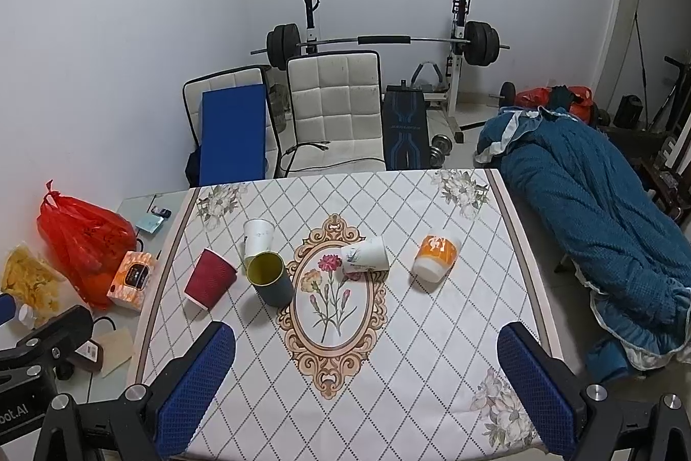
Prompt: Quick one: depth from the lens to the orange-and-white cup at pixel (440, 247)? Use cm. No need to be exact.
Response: 60 centimetres

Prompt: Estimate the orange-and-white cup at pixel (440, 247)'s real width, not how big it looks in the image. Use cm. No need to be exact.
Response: 7 centimetres

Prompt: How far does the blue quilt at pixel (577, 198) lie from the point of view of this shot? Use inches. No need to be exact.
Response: 48 inches

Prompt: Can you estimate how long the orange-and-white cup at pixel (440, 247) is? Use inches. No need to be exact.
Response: 4 inches

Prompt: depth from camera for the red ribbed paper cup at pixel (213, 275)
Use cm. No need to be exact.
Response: 59 centimetres

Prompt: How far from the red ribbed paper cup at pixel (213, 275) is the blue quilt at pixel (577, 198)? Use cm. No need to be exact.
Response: 146 centimetres

